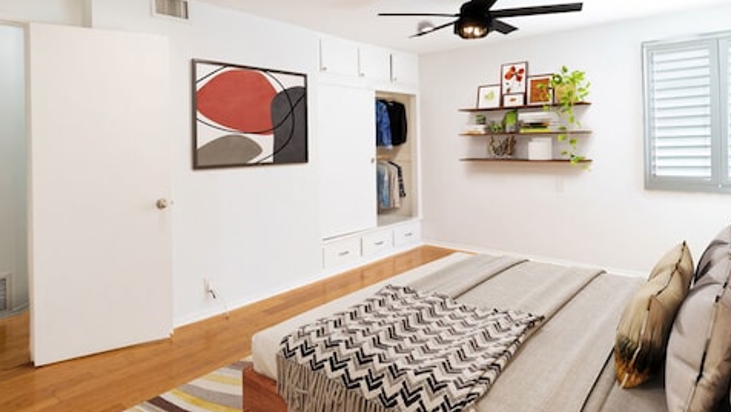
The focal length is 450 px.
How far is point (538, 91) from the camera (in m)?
4.662
